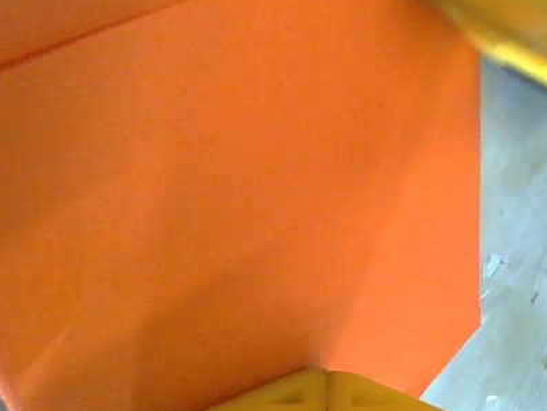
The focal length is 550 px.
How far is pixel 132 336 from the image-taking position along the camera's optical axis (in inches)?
2.62

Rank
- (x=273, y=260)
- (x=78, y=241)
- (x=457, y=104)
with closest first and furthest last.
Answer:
1. (x=78, y=241)
2. (x=273, y=260)
3. (x=457, y=104)

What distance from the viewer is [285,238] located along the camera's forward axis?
0.080 meters

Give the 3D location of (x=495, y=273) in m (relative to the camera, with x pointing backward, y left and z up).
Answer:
(-0.141, -0.059, -0.018)

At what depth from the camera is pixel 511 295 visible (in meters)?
0.153

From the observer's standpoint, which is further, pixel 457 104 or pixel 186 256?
pixel 457 104

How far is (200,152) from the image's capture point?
66 mm

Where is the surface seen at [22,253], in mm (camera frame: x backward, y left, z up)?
(-55, 24, -5)

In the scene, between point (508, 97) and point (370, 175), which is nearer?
point (370, 175)

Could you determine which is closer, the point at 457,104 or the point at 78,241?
the point at 78,241

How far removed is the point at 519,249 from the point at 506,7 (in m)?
0.096

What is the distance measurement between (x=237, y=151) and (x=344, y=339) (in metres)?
0.044

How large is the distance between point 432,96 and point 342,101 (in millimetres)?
24

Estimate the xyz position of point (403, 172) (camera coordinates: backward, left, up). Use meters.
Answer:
(-0.095, -0.023, 0.006)

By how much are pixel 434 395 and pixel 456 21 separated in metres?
0.090

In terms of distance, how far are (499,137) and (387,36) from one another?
5.3 cm

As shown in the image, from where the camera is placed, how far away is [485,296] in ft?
0.459

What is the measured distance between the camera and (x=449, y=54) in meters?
0.096

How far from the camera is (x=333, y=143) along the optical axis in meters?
0.081

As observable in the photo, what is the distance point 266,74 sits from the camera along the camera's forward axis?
0.228 ft

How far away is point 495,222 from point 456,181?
3.0 centimetres

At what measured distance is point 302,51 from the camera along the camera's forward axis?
0.238 ft

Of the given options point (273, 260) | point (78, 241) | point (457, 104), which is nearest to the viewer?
point (78, 241)
